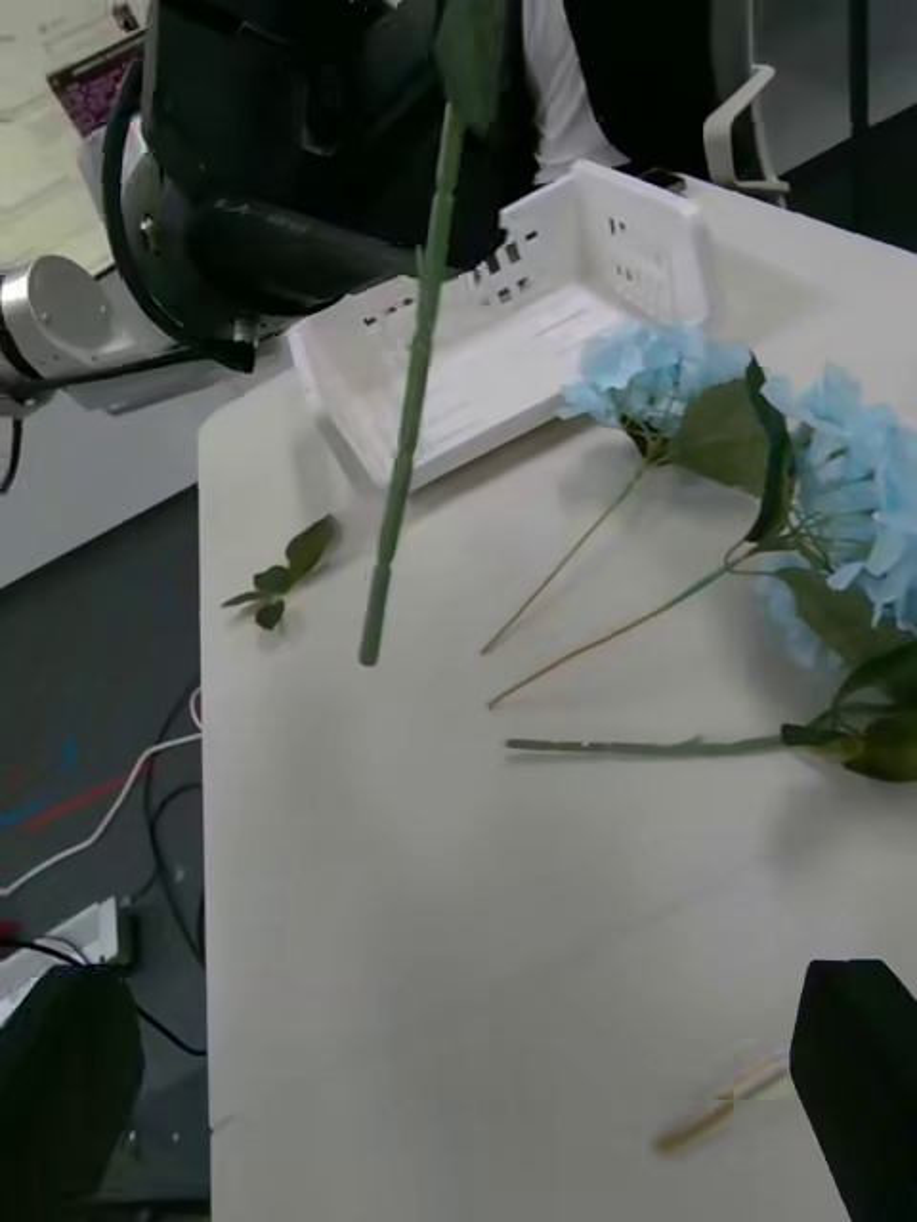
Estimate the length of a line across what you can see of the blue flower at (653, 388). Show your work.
Actual size ≈ 7.4 cm
Opposite edges: (648, 423), (664, 327)
Size in pixels = √((664 − 648)² + (423 − 327)²) = 97 px
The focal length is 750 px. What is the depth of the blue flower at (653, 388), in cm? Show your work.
Depth = focal length × actual size ÷ size in pixels = 750 × 7.4 ÷ 97 = 57.2 cm
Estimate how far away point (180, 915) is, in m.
1.45
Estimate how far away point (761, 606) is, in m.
0.47
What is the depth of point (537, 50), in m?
1.24
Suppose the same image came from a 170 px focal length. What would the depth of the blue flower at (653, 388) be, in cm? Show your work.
Depth = focal length × actual size ÷ size in pixels = 170 × 7.4 ÷ 97 = 13.0 cm
